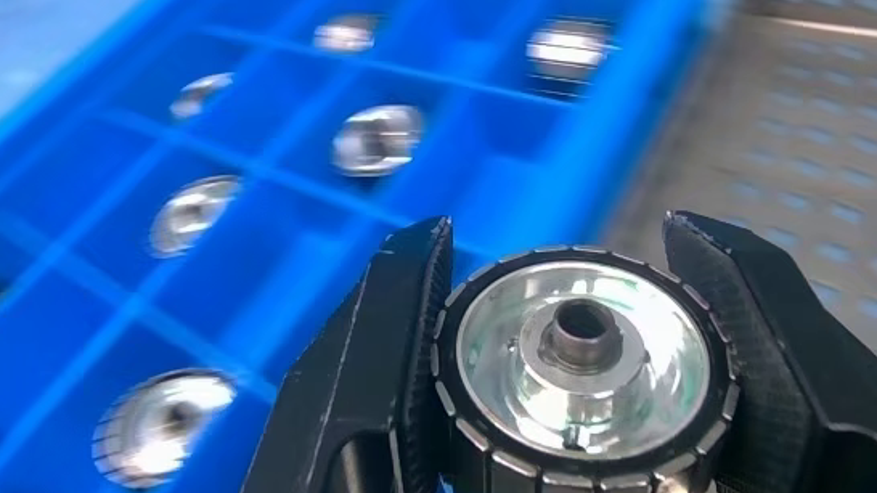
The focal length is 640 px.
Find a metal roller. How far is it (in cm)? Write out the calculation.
Pixel: (585, 381)
Opposite edges: (440, 399), (736, 399)
Size in the image = 736 − 440 = 296 px
Real size ≈ 3.2 cm
Distance = focal length × real size ÷ size in the image = 640 × 3.2 ÷ 296 = 6.9 cm
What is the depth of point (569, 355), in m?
0.07
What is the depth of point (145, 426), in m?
0.19
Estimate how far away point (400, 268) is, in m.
0.08
